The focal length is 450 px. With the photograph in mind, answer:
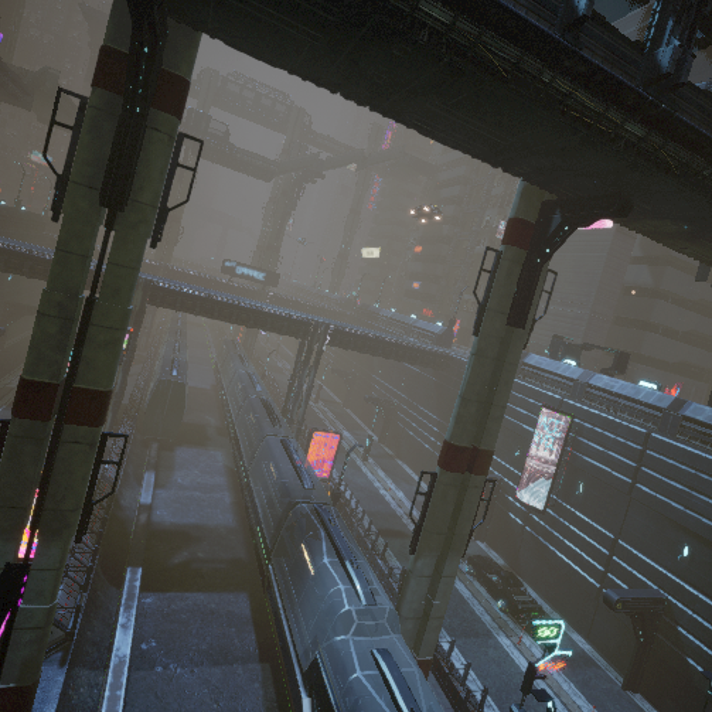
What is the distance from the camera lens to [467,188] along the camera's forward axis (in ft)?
210

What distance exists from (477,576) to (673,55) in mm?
27557

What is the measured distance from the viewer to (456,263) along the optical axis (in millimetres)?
67030

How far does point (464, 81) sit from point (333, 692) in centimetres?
1696

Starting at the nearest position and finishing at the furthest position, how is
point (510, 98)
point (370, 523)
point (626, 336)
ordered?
point (510, 98)
point (370, 523)
point (626, 336)

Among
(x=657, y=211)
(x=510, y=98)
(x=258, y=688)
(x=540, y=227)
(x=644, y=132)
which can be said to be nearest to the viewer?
(x=510, y=98)

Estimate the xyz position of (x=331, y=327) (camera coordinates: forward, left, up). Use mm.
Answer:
(38830, 2030, 2574)

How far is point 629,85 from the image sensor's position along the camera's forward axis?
9.79 meters

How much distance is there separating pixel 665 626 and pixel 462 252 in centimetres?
5227

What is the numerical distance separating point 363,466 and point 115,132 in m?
35.1

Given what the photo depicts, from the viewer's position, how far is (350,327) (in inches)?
1471

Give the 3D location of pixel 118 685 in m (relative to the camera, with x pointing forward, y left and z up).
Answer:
(16.69, 8.15, -11.23)

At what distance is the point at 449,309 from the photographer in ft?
218

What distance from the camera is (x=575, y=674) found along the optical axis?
2304 cm

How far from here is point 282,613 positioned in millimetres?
18774

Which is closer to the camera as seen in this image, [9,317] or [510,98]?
[510,98]

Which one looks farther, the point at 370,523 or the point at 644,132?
the point at 370,523

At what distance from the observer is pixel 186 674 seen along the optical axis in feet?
61.2

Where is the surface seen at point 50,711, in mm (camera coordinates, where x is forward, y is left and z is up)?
(14942, 9329, -10767)

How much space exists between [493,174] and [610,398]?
42.7 meters

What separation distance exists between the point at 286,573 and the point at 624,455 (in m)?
18.9

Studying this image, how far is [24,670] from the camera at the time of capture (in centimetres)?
1410
